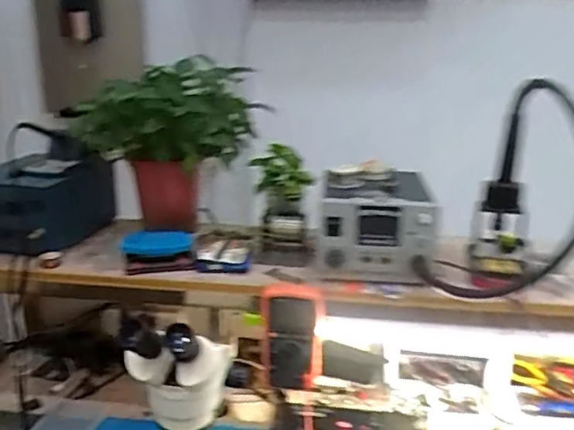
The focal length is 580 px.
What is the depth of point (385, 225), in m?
0.924
